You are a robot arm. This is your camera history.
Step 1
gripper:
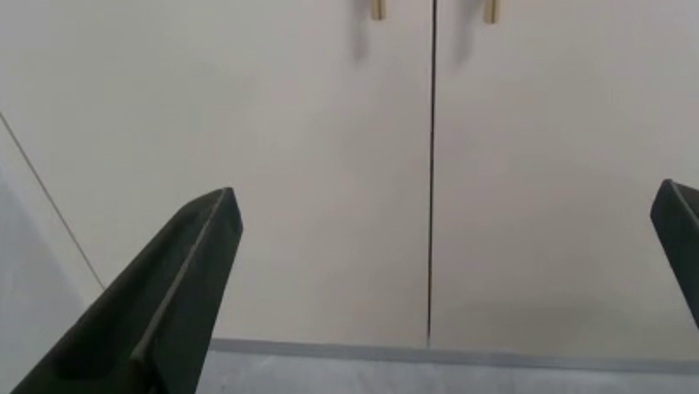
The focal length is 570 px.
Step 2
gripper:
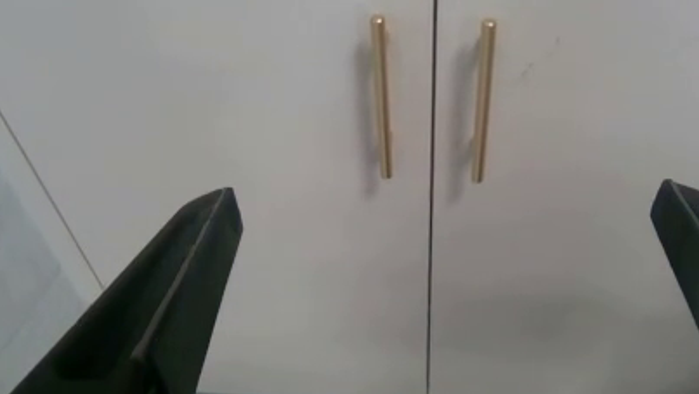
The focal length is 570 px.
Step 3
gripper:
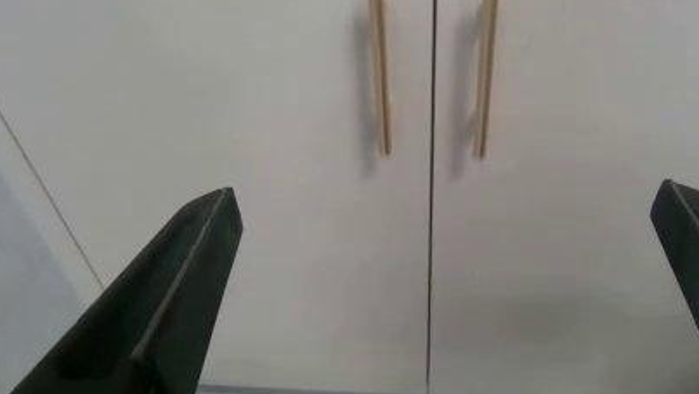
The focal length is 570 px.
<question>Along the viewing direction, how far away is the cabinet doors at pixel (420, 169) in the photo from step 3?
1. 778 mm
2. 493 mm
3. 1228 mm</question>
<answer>2. 493 mm</answer>
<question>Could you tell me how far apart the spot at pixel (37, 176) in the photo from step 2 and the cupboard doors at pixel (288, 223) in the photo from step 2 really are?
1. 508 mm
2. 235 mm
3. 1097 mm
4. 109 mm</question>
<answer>2. 235 mm</answer>
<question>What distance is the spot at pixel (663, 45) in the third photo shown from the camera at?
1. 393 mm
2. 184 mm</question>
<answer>1. 393 mm</answer>
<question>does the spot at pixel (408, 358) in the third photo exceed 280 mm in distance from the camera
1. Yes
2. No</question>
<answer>1. Yes</answer>
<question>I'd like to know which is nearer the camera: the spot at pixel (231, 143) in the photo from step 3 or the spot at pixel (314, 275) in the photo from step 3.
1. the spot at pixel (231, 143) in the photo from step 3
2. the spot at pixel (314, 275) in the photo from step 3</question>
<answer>1. the spot at pixel (231, 143) in the photo from step 3</answer>
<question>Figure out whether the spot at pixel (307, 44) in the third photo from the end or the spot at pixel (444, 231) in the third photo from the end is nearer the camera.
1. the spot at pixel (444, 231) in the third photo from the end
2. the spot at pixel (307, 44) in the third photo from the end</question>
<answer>2. the spot at pixel (307, 44) in the third photo from the end</answer>
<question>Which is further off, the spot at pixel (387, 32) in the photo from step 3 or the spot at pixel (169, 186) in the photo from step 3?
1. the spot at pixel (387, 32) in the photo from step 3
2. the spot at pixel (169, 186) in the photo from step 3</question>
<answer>2. the spot at pixel (169, 186) in the photo from step 3</answer>
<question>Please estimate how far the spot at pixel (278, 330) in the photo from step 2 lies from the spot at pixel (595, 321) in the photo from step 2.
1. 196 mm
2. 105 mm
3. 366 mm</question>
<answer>3. 366 mm</answer>
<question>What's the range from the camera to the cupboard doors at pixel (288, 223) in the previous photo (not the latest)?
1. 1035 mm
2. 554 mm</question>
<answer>2. 554 mm</answer>
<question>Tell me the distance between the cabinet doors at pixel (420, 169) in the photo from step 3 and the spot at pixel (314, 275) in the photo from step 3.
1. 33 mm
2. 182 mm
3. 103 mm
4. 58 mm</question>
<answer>2. 182 mm</answer>
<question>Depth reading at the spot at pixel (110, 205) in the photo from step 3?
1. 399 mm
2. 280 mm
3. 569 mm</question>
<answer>3. 569 mm</answer>
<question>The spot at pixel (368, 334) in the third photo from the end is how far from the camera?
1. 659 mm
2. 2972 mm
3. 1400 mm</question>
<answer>1. 659 mm</answer>
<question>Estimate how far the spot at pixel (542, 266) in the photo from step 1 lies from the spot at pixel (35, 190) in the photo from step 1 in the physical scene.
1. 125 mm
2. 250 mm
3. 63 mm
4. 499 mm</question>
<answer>4. 499 mm</answer>
